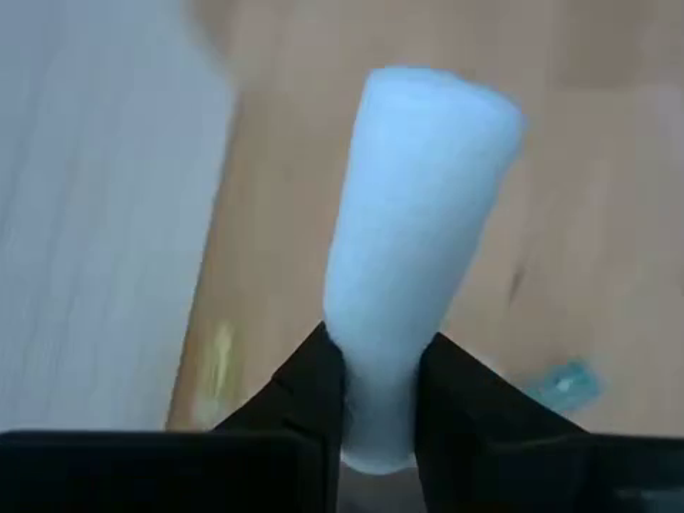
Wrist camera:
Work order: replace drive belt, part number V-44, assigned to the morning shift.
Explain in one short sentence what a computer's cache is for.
A cache keeps frequently used data close at hand so it can be accessed faster.

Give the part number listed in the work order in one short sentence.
The part number is V-44.

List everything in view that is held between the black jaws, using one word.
Roll

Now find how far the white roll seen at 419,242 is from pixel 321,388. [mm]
Approx. 29 millimeters

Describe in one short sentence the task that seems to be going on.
A gripper is holding a white roll above a surface.

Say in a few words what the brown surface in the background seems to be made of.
Light-colored wood

